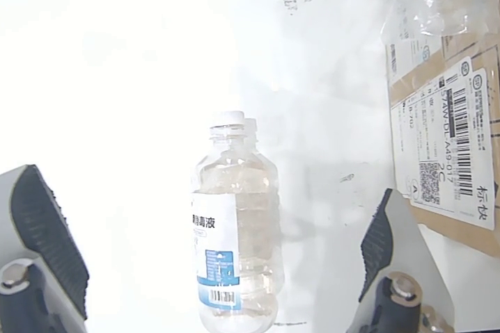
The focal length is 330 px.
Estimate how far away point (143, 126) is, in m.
0.328
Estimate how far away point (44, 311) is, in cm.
7.7
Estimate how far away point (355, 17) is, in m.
0.287
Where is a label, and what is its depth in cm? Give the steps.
Pixel: (440, 127)
Edge pixels: (437, 76), (447, 215)
Size in the image = sqrt((447 - 437)**2 + (215 - 76)**2) = 139 px
Real size ~ 8.2 cm
Depth = focal length * real size / size in the image = 330 * 8.2 / 139 = 19.5 cm
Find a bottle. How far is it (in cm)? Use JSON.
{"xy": [236, 222], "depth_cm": 25.3}
